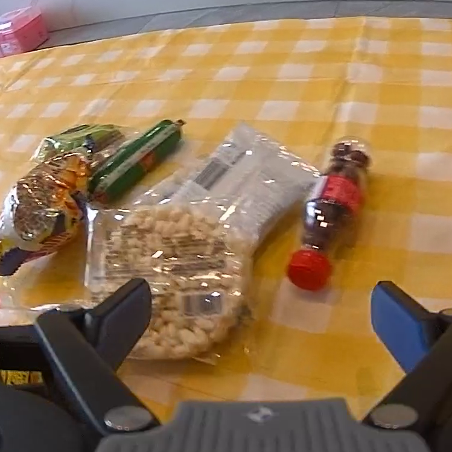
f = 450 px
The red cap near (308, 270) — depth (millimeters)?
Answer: 211 millimeters
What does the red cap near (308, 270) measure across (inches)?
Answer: 0.8 inches
